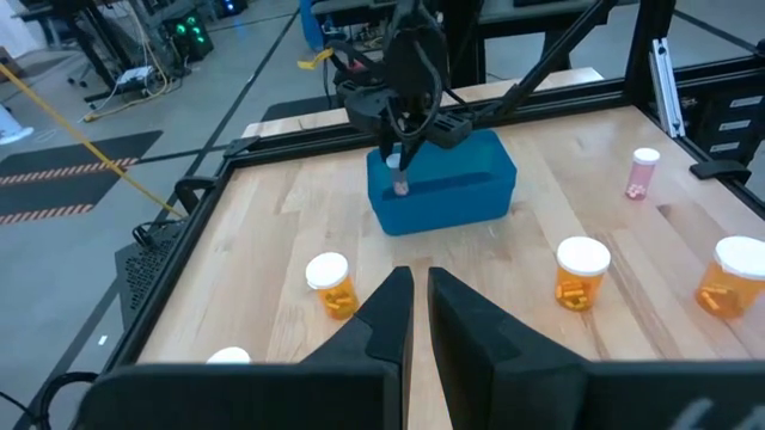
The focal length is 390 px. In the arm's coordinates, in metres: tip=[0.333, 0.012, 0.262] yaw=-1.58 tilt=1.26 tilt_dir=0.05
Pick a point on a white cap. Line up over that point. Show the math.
White cap: pixel (582, 255)
Where the gripper would land: below the image
Gap right in the image ≈ 0.139 m
Gap up in the image ≈ 0.188 m
Image right, in the arm's axes = (cos(yaw), sin(yaw)) = (cos(-1.58), sin(-1.58)) = (-0.009, -1.000)
Image up, in the arm's axes = (-sin(yaw), cos(yaw)) = (1.000, -0.009)
Move = gap right × image right + gap up × image up = 0.139 × (-0.009, -1.000) + 0.188 × (1.000, -0.009) = (0.187, -0.141) m
Goal = tip + move = (0.333, 0.012) + (0.187, -0.141) = (0.520, -0.129) m
Length of the move = √(0.187² + (-0.141)²) = 0.234 m
Already lined up (within 0.02 m)? 0.234 ≥ 0.02, so no
